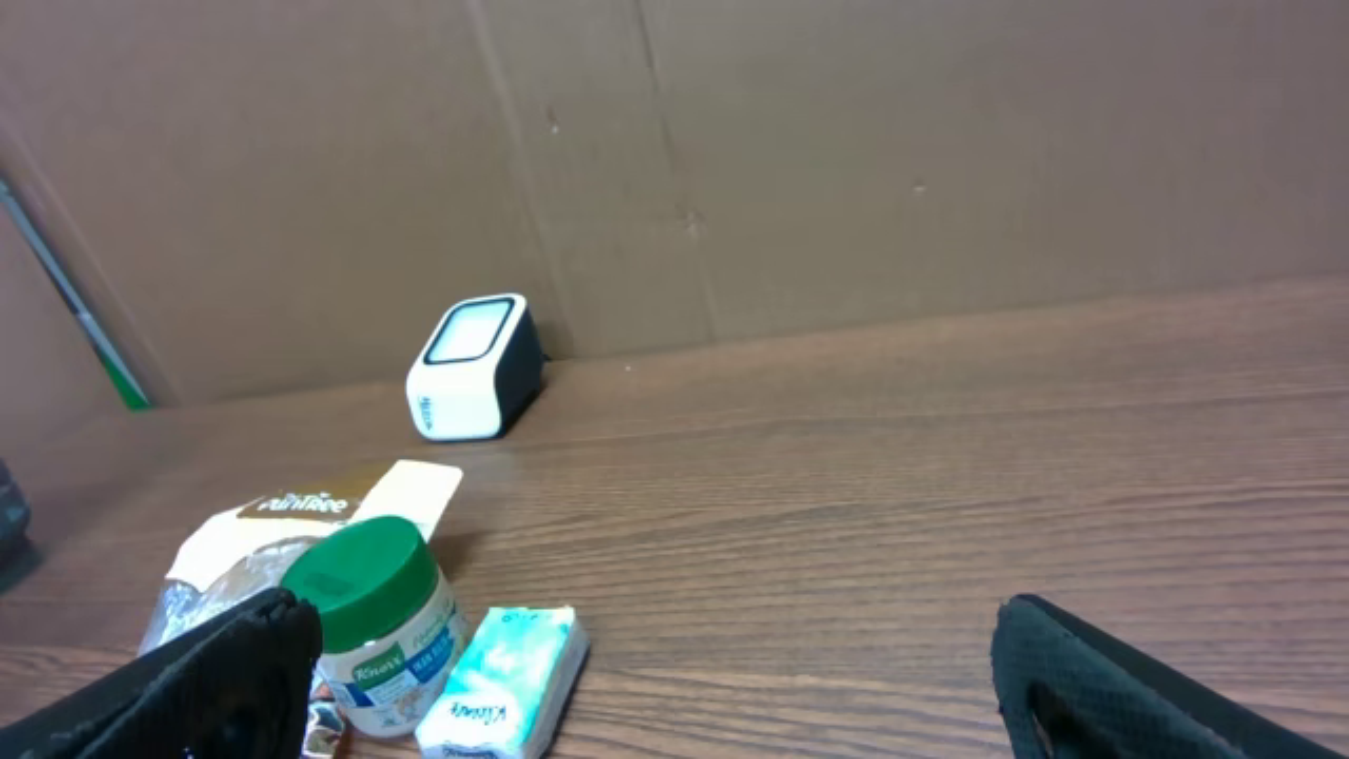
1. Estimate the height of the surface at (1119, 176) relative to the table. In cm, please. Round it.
around 10 centimeters
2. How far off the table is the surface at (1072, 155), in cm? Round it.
around 12 centimeters
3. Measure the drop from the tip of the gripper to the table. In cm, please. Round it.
around 19 centimeters
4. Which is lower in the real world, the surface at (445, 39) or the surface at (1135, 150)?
the surface at (1135, 150)
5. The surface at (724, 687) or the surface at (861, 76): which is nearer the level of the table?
the surface at (724, 687)
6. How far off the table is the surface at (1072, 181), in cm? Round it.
around 10 centimeters
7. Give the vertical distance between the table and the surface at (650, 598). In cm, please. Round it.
around 0 centimeters
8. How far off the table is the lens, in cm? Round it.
around 26 centimeters
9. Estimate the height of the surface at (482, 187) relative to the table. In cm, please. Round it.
around 18 centimeters
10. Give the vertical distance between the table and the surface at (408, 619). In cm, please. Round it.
around 6 centimeters
